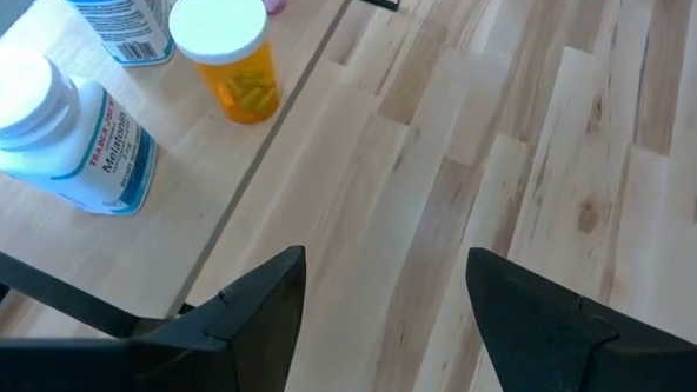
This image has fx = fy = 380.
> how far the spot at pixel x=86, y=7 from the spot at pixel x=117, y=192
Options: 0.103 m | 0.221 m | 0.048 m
0.103 m
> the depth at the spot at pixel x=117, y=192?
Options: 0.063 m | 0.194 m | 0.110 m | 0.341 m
0.194 m
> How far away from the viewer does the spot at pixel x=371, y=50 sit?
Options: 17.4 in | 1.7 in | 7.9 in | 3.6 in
17.4 in
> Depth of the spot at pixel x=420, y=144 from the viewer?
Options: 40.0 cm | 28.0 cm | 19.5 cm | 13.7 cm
40.0 cm
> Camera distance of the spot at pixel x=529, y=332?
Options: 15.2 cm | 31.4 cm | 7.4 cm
7.4 cm
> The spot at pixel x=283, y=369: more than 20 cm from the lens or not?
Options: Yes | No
No
